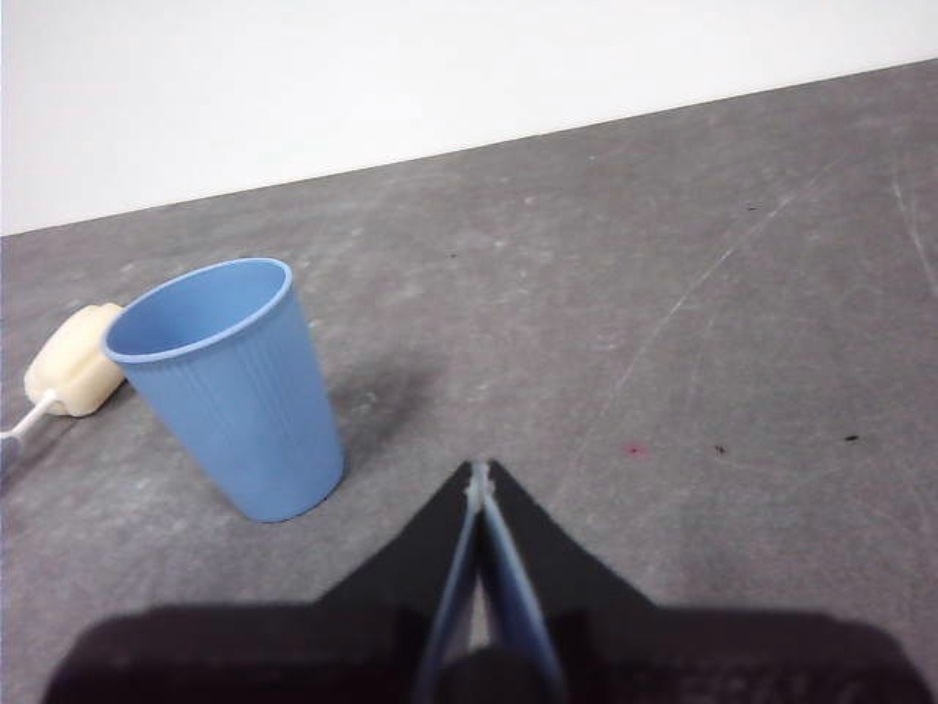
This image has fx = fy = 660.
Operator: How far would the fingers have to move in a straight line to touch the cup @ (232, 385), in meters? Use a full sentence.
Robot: The distance separating the cup @ (232, 385) from the fingertips is 0.164 m.
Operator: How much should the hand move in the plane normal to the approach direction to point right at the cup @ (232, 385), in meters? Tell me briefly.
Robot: Move 0.099 m left and 0.036 m down.
